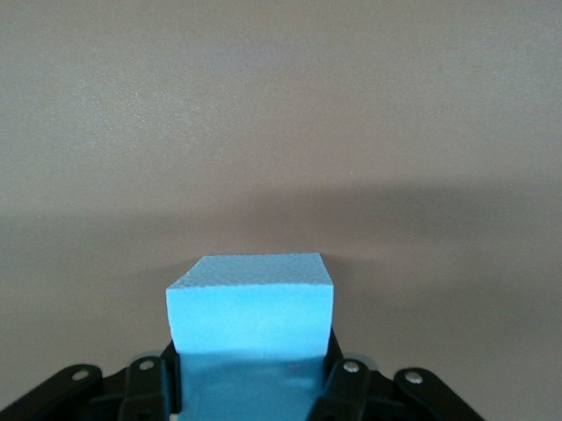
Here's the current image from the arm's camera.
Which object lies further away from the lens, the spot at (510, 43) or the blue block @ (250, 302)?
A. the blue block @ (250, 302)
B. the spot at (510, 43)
B. the spot at (510, 43)
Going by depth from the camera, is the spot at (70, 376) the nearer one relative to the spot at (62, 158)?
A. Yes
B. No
A. Yes
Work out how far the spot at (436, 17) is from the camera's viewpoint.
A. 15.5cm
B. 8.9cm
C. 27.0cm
A. 15.5cm
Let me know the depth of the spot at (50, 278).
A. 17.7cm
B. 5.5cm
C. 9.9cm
A. 17.7cm
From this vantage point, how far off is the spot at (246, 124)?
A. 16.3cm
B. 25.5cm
A. 16.3cm
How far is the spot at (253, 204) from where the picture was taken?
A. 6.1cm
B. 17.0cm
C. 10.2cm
B. 17.0cm
